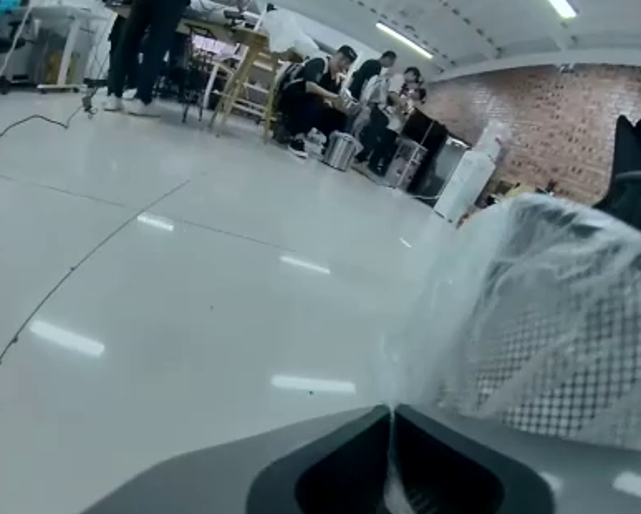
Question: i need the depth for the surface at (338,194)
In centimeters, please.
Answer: 135.0cm

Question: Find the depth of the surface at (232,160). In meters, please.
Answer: 1.191m

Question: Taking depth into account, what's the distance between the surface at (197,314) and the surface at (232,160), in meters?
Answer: 1.043m

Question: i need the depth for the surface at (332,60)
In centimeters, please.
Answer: 214.4cm

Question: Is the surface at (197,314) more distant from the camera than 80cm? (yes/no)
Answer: no

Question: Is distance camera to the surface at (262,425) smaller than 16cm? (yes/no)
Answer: no

